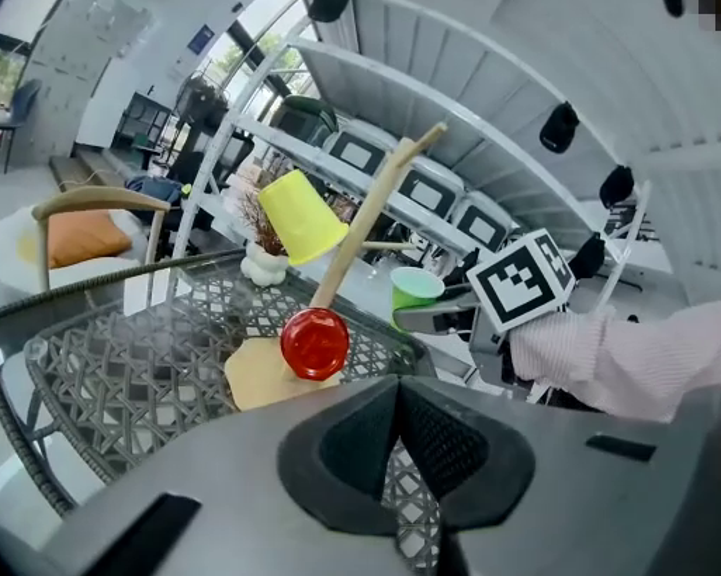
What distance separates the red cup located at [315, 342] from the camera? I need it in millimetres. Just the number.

208

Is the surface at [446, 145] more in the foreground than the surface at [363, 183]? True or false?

False.

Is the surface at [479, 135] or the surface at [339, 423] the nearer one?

surface at [339, 423]

